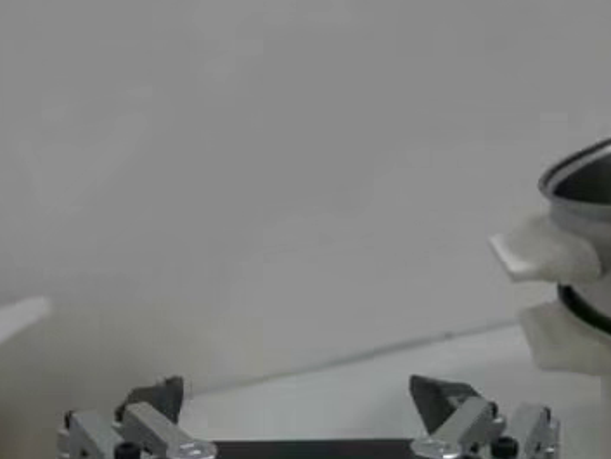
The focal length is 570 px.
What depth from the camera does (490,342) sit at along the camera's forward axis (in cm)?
66.7

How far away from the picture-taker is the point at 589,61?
0.635 metres

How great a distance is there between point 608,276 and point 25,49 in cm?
68.5

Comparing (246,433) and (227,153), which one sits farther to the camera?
(227,153)

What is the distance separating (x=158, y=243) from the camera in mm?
725

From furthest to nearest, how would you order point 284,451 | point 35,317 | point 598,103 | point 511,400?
point 598,103, point 35,317, point 511,400, point 284,451

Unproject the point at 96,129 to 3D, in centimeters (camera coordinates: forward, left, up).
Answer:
(70.3, 26.4, 12.6)

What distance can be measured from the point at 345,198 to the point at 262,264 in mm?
133

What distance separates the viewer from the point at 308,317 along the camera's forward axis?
72.6 cm

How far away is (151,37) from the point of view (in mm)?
675

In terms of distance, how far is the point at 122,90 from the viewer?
2.267ft

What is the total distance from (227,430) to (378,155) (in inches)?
14.35

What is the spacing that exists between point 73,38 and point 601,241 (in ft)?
2.059

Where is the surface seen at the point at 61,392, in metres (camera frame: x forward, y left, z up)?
(0.783, 0.351, -0.233)

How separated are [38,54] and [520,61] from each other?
1.863 feet

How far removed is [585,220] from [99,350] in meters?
0.652

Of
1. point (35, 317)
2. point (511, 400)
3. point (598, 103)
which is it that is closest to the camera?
point (511, 400)

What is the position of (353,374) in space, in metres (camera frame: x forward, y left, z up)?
(0.687, -0.057, -0.176)

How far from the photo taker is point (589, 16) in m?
0.626

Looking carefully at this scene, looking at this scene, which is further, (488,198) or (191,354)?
(191,354)

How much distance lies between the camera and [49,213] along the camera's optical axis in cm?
73.1

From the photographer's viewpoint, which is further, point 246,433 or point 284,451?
point 246,433

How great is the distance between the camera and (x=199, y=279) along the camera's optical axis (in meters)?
0.730
